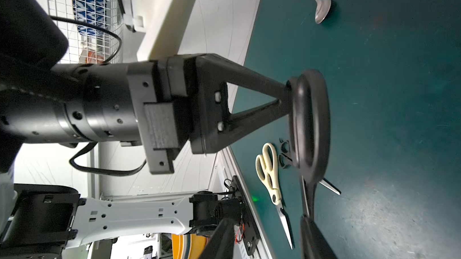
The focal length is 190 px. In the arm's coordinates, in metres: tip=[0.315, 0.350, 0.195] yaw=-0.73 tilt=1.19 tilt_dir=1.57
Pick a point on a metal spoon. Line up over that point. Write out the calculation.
Metal spoon: at (322, 7)
Where the gripper would land: (421, 212)
Offset right in the picture: about -0.075 m
Offset up in the picture: about 0.299 m
Picture right, in the arm's axes = (cos(yaw), sin(yaw)) = (cos(-0.73), sin(-0.73)) = (0.745, -0.667)
Picture up, in the arm's axes = (-sin(yaw), cos(yaw)) = (0.667, 0.745)
Move = offset right * picture right + offset up * picture up = -0.075 * (0.745, -0.667) + 0.299 * (0.667, 0.745) = (0.144, 0.273) m
Target = tip + move = (0.315, 0.350) + (0.144, 0.273) = (0.459, 0.623) m
Distance to move = sqrt(0.144^2 + 0.273^2) = 0.309 m
Lined up before the move (within 0.02 m)? 0.309 >= 0.02, so no
